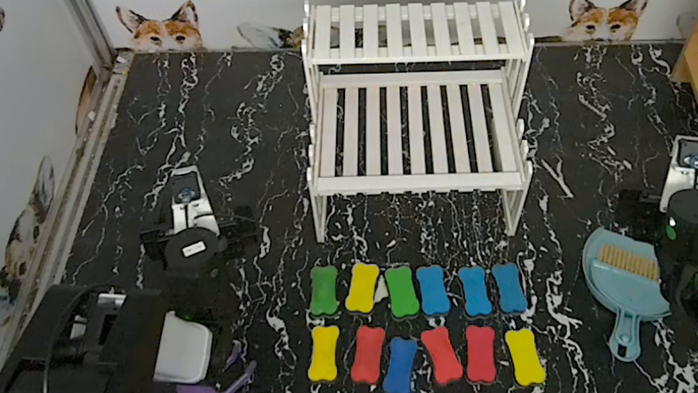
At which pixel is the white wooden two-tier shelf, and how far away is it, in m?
(425, 99), 0.997 m
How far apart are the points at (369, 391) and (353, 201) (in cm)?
28.7
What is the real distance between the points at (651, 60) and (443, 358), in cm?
69.2
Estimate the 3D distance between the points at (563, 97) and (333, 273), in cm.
51.9
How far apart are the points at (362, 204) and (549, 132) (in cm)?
34.4
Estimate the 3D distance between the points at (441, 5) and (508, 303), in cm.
41.8
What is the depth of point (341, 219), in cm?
101.1
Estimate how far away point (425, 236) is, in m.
0.993
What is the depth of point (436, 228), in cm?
100.4
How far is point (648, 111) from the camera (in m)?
1.149
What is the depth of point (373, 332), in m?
0.877
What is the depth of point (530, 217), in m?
1.014
